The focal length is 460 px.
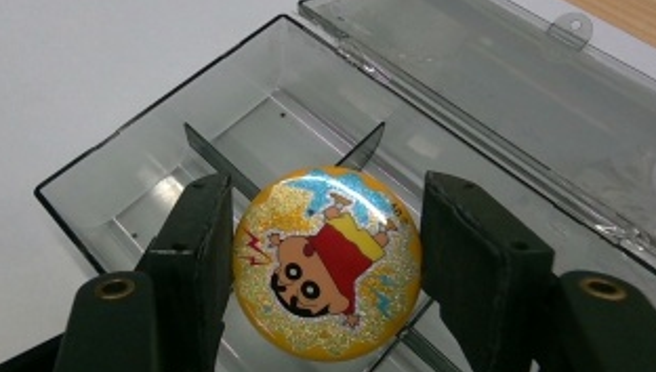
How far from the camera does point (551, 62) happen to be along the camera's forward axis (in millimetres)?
245

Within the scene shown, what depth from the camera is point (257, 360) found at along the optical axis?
0.168 m

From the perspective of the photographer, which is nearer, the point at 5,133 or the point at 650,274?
the point at 650,274

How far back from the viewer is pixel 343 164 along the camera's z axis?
190 mm

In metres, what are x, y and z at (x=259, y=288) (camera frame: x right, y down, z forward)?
(-0.014, 0.020, 0.089)

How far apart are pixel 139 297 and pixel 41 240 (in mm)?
154

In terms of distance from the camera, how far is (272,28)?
191 mm

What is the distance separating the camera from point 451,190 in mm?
93

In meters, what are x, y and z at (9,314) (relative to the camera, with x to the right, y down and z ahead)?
(-0.125, 0.051, 0.169)

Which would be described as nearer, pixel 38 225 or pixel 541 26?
pixel 38 225

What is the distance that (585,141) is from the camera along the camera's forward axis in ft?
0.711

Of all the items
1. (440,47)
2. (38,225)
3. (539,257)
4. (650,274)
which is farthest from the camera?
(440,47)

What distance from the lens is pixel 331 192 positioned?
0.305 ft

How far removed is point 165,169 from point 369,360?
11.6 centimetres

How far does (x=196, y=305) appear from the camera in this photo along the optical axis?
70 mm

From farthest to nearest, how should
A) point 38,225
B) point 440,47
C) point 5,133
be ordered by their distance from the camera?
point 440,47
point 5,133
point 38,225

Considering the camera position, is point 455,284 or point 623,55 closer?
point 455,284

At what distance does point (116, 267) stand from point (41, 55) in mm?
136

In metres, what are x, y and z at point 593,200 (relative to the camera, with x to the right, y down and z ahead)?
(0.088, 0.005, 0.161)

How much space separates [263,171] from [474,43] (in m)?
0.133

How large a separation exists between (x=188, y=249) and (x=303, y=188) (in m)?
0.030

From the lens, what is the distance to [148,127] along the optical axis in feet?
0.558

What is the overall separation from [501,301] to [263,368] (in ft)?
0.385
